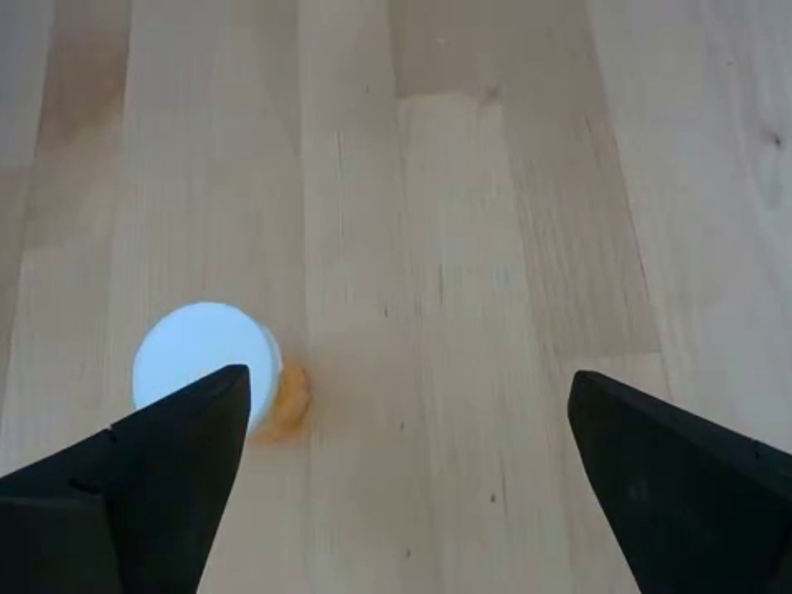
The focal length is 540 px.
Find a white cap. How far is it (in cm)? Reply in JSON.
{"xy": [205, 339], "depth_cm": 16.5}
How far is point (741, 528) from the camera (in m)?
0.06
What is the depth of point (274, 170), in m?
0.26
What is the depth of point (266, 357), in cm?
16.2
